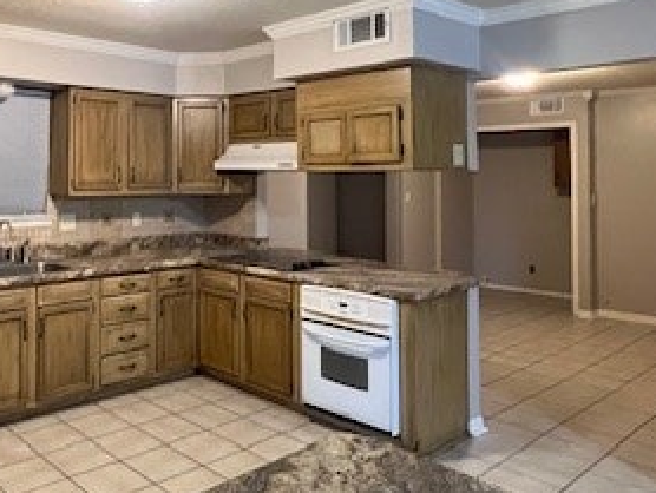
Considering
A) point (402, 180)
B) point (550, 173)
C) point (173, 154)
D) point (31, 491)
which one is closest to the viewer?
point (31, 491)

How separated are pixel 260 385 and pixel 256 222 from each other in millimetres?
1531

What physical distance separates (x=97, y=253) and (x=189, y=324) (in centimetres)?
91

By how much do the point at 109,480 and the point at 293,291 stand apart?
1632 mm

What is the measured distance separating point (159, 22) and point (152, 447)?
2.62 metres

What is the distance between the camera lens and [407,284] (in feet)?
13.3

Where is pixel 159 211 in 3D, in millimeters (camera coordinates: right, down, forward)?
(-1480, -309, 5365)

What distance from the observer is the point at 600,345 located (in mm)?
6780

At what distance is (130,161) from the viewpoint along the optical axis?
4.73m

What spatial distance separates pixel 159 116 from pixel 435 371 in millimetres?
2721

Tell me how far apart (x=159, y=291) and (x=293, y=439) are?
140 centimetres

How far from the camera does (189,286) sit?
481 centimetres

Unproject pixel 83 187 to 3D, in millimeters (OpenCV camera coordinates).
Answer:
(-1810, -429, 4424)

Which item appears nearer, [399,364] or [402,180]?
[399,364]

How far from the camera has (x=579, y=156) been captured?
7.90m

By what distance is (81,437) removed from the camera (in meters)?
3.71

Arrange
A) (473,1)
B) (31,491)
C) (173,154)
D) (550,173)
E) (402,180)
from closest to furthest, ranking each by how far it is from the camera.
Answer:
(31,491) → (473,1) → (173,154) → (402,180) → (550,173)

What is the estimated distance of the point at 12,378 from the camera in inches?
147

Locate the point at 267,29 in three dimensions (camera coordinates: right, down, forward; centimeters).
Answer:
(-42, -148, 420)

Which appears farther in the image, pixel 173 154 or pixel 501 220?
pixel 501 220

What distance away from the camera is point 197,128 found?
511cm

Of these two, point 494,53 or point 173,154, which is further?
point 173,154

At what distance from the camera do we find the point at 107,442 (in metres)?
3.68
